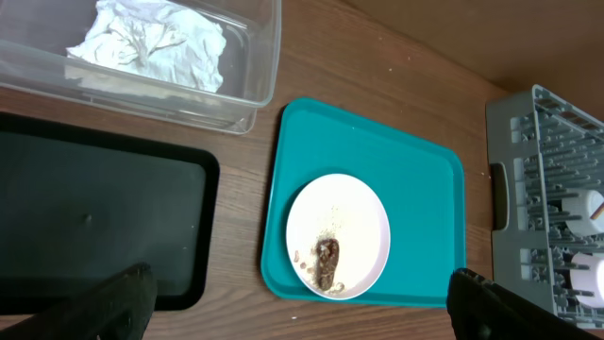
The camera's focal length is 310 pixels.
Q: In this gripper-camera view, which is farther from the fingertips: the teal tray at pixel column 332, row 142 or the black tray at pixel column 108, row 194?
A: teal tray
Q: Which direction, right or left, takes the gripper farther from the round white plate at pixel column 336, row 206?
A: left
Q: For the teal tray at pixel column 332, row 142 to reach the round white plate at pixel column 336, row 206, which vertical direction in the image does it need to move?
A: down
